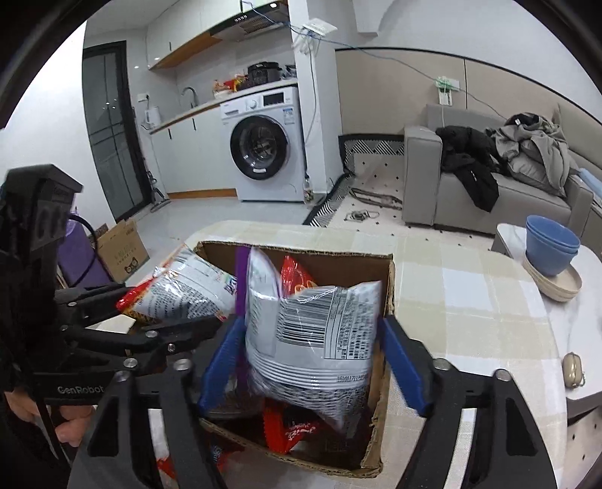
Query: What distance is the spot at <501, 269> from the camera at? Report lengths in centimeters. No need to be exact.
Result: The spot at <501, 269> sits about 30 cm away.
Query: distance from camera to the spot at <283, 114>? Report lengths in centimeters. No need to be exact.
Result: Looks like 150 cm.
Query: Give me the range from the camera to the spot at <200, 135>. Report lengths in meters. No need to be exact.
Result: That's 1.86 m.
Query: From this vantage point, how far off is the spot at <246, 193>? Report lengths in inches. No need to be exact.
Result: 82 in or so.
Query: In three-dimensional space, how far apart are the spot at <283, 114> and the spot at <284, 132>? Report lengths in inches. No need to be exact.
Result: Looks like 6 in.
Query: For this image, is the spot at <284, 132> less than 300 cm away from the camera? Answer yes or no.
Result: yes
